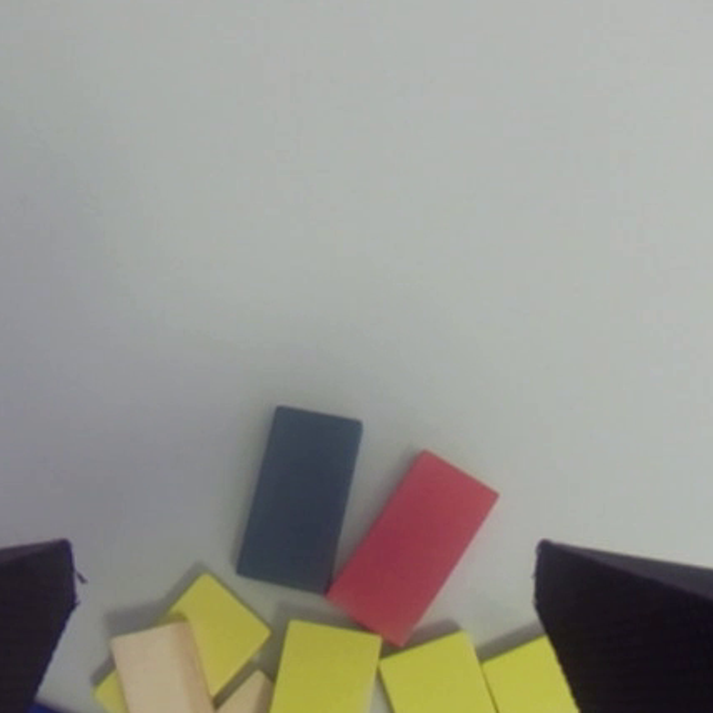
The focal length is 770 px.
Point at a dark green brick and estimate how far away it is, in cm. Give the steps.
Position in the image: (300, 493)
Edge pixels: (280, 585), (317, 412)
Apparent size = √((317 − 280)² + (585 − 412)²) = 177 px
Real size ≈ 4.2 cm
Distance = focal length × real size ÷ apparent size = 770 × 4.2 ÷ 177 = 18.3 cm
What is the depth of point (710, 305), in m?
0.185
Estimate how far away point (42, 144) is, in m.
0.230
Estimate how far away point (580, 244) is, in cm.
19.6
